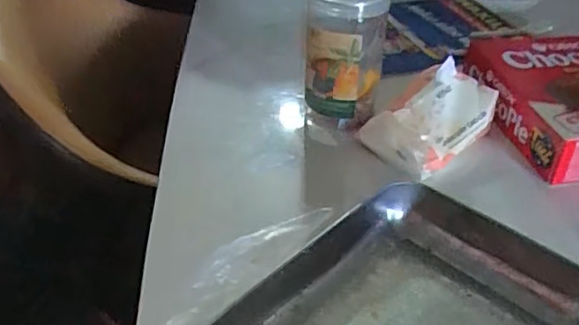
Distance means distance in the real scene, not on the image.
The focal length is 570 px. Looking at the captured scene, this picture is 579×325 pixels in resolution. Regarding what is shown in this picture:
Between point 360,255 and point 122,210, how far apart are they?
0.293m

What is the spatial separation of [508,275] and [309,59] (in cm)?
29.9

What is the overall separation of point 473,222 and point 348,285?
11.5cm

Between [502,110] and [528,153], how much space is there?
6.0 centimetres

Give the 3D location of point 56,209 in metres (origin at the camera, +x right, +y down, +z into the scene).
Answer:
(-0.244, 0.048, 0.638)

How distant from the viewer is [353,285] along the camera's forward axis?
1.472 feet

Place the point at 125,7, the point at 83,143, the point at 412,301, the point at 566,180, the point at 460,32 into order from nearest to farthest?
the point at 412,301 → the point at 566,180 → the point at 83,143 → the point at 460,32 → the point at 125,7

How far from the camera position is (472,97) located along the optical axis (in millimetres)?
603

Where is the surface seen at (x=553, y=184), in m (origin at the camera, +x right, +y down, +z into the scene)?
(0.268, 0.023, 0.564)

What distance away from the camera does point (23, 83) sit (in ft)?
1.994

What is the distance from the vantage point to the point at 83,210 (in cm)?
63.9

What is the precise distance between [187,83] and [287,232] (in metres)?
0.315

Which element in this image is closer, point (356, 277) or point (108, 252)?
point (356, 277)

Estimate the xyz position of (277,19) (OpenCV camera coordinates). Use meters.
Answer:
(-0.021, -0.255, 1.017)

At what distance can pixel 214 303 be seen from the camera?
1.293ft

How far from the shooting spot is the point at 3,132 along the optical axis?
1.998ft

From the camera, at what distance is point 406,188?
1.592 ft

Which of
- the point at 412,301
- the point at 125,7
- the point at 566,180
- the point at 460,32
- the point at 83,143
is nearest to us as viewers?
the point at 412,301

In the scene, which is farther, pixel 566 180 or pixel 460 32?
pixel 460 32

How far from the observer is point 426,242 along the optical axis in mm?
478

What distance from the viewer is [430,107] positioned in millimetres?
562

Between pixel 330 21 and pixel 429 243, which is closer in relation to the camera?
pixel 429 243

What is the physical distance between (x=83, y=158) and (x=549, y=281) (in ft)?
1.519
